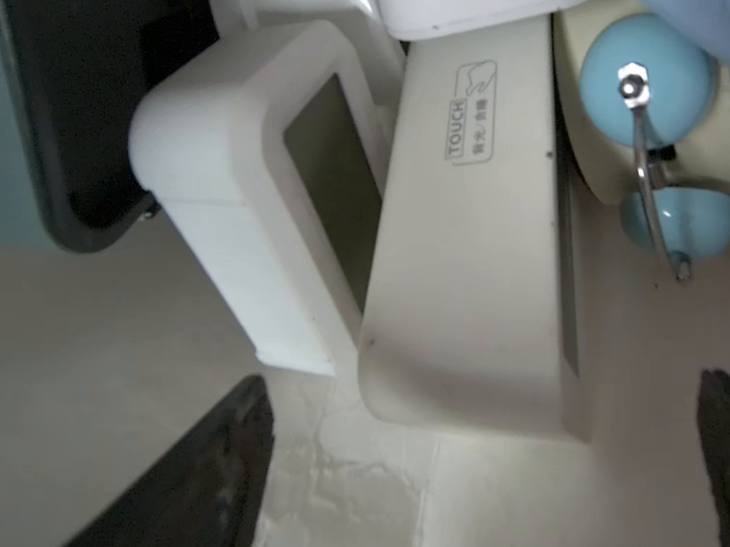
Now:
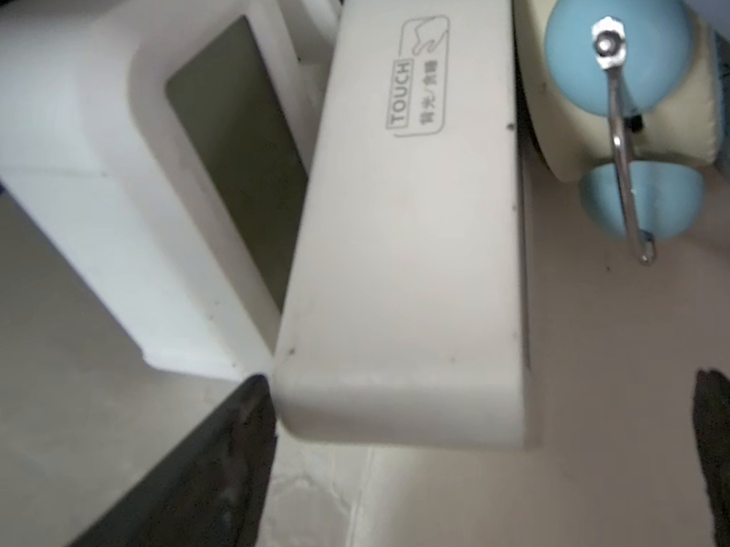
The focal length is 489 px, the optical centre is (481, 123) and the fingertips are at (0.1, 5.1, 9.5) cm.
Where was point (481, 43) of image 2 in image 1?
[524, 83]
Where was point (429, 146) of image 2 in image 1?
[481, 172]
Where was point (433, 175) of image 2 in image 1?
[484, 196]
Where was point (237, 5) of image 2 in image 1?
[330, 66]
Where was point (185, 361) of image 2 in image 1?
[288, 357]
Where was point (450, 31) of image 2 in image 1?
[497, 74]
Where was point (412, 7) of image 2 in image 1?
[465, 55]
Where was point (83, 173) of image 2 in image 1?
[227, 203]
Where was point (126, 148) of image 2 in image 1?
[259, 184]
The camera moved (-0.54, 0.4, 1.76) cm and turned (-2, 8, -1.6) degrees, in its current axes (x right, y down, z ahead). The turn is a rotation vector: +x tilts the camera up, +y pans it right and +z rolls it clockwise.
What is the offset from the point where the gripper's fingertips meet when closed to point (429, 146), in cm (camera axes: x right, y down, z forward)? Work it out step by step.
Same point in image 1: (481, 172)
Lens distortion: small, but non-square pixels can throw off triangulation
Estimated depth ~ 10.4 cm
Right of the camera = (x - centre x) * depth / focal length = (429 - 481) * 10.4 / 489 = -1.1 cm
Down from the camera = (y - centre y) * depth / focal length = (146 - 123) * 10.4 / 489 = 0.5 cm
Offset = (right, down, depth) - fingertips = (-1.1, 0.5, 10.4) - (0.1, 5.1, 9.5) = (-1.2, -4.6, 0.9) cm
Would the fingertips close on that exact spot? no
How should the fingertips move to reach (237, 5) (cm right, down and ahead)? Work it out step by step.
Same point in image 1: (330, 66)
Lens distortion: small, but non-square pixels can throw off triangulation
Estimated depth ~ 10.3 cm
Right of the camera ~ -5.1 cm
Down from the camera ~ -2.3 cm
Offset = (right, down, depth) - fingertips = (-5.1, -2.3, 10.3) - (0.1, 5.1, 9.5) = (-5.2, -7.4, 0.8) cm
Would the fingertips close on that exact spot? no
